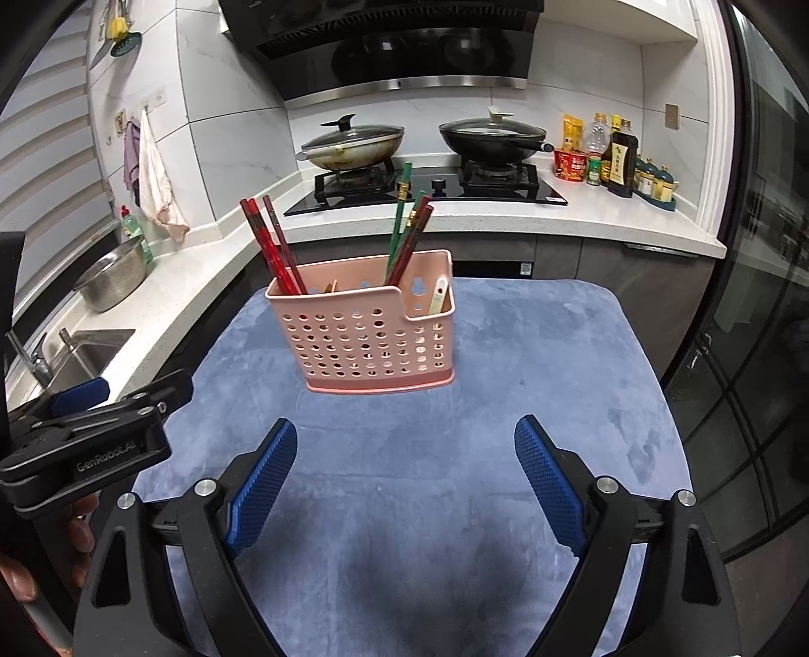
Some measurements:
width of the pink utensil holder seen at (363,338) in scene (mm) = 177
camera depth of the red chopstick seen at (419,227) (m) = 0.24
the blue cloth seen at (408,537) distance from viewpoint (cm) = 24
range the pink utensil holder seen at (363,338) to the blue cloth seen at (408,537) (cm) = 20
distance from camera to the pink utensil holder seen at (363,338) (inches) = 13
